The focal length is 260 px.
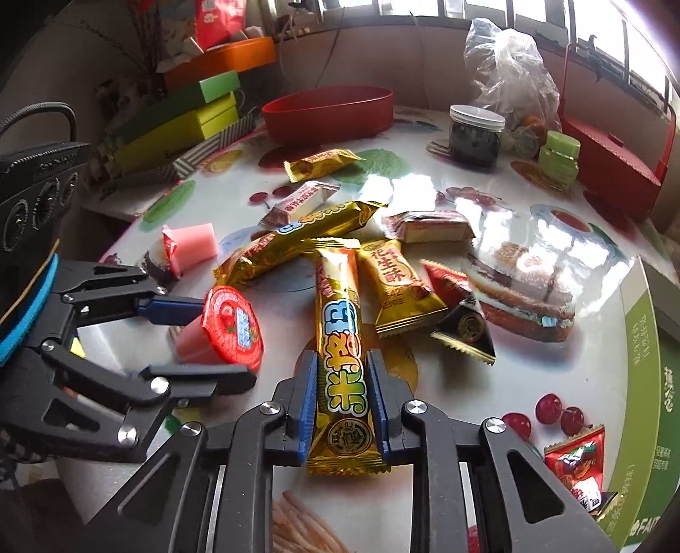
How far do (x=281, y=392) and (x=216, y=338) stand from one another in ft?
0.157

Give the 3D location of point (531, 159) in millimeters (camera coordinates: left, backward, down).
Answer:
(-279, -267, -189)

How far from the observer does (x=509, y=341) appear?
0.127 m

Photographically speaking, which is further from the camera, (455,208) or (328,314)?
(455,208)

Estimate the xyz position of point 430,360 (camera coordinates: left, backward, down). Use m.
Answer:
(-0.048, -0.129, 0.038)

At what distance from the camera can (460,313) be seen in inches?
4.64

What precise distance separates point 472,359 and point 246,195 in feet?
0.866

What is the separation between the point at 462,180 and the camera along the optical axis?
9.14 inches

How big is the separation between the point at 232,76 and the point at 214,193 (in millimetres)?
311

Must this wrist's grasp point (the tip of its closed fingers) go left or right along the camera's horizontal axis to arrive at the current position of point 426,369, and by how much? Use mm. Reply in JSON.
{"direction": "right", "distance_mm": 44}

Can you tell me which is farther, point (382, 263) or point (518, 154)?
point (518, 154)

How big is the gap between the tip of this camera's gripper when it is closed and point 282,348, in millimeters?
38

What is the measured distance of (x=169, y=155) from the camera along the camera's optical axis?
0.384 metres

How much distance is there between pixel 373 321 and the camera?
5.83 inches

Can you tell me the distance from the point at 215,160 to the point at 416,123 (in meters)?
0.339

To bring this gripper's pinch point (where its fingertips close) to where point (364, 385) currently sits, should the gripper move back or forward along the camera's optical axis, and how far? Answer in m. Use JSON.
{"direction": "back", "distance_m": 0.023}

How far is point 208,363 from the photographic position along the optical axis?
11.8 centimetres

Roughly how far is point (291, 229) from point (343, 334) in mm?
88

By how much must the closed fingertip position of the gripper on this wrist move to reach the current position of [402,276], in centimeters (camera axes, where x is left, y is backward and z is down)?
(-3.3, -1.0, -4.3)

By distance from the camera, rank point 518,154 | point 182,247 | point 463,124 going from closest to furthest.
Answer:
1. point 182,247
2. point 463,124
3. point 518,154

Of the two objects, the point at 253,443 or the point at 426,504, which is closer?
the point at 426,504

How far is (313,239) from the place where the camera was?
6.85 inches

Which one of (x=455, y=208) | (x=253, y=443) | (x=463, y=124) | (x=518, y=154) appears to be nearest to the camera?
(x=253, y=443)

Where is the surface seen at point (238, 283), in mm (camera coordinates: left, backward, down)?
(71, -174, -4)

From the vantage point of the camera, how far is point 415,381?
4.87 inches

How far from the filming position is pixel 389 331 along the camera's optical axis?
0.132 metres

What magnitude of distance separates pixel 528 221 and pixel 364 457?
8.99 inches
